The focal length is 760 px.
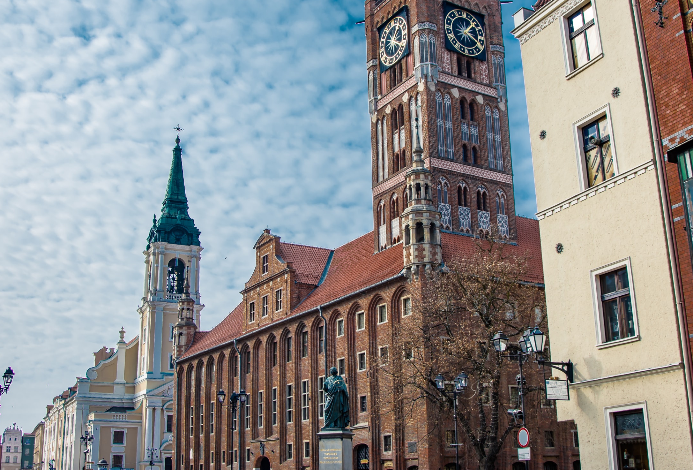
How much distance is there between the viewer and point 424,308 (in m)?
35.3

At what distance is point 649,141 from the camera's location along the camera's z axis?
16.9 m

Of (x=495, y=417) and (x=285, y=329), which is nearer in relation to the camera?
(x=495, y=417)

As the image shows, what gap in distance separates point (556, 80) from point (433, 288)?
21.2 m

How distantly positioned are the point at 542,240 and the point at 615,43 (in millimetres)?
5276

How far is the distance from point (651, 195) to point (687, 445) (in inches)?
205

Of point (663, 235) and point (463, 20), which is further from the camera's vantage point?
point (463, 20)

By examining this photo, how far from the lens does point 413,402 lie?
37301mm

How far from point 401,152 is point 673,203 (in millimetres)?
41017

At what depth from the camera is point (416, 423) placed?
41619mm

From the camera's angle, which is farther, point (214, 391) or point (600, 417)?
point (214, 391)

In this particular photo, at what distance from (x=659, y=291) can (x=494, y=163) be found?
135ft

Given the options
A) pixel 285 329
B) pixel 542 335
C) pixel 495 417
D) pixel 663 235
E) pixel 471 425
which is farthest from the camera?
pixel 285 329

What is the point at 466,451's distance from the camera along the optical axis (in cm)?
4079

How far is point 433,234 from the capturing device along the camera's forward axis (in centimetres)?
4387

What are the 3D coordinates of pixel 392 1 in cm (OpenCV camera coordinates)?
(372, -1888, 6120)

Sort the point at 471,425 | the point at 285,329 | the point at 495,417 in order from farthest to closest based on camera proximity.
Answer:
the point at 285,329 > the point at 471,425 > the point at 495,417

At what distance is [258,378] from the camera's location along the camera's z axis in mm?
58654

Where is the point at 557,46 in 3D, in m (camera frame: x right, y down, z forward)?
(5.64, -5.05, 20.28)

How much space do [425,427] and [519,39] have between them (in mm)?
24429

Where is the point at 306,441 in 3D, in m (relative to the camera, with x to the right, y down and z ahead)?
(-2.62, 13.61, 50.50)

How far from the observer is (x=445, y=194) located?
5310 centimetres

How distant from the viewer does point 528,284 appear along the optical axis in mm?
34874
